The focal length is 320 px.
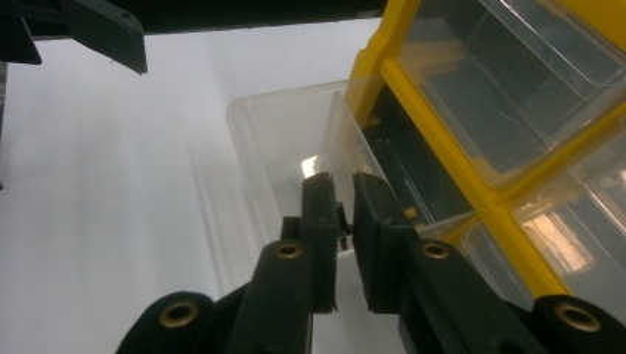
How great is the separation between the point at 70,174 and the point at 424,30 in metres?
0.297

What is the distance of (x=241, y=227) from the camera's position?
267 mm

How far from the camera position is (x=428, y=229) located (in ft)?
0.569

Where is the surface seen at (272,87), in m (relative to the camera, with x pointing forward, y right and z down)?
(0.360, -0.045, -0.100)

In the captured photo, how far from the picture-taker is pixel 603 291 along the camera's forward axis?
5.48 inches

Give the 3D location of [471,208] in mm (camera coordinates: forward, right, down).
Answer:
(185, 92, 18)

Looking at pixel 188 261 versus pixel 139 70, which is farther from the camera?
pixel 188 261

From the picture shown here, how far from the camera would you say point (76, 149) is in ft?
0.921

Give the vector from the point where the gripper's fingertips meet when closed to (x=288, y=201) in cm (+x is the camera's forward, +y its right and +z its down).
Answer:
(17.2, -3.0, 1.5)

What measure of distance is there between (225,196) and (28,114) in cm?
19.8

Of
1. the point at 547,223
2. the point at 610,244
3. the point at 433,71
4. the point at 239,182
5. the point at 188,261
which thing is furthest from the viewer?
the point at 239,182

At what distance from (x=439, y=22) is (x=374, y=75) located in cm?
5.3

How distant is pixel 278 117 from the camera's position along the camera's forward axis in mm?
234

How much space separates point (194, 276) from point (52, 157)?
6.54 inches

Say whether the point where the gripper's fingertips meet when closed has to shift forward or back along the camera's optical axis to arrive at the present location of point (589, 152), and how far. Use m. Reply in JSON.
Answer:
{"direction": "forward", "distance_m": 0.020}

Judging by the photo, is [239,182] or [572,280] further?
[239,182]

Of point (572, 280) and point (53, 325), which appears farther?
point (53, 325)

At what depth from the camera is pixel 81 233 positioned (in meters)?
0.244

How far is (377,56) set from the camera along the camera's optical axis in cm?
22.1

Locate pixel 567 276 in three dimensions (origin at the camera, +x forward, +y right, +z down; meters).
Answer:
(0.150, 0.120, 0.047)

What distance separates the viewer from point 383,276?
7.8 centimetres

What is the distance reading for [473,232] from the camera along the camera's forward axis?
0.599 ft

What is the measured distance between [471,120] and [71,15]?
0.210 m

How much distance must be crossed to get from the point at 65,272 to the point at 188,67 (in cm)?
23.2

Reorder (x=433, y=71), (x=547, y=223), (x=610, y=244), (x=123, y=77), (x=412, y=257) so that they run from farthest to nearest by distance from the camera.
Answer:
(x=123, y=77) → (x=433, y=71) → (x=547, y=223) → (x=610, y=244) → (x=412, y=257)

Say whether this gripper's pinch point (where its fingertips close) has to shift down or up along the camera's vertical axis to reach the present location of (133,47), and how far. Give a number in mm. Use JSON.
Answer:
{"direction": "up", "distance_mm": 66}

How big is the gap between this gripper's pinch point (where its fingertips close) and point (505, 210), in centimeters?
10.8
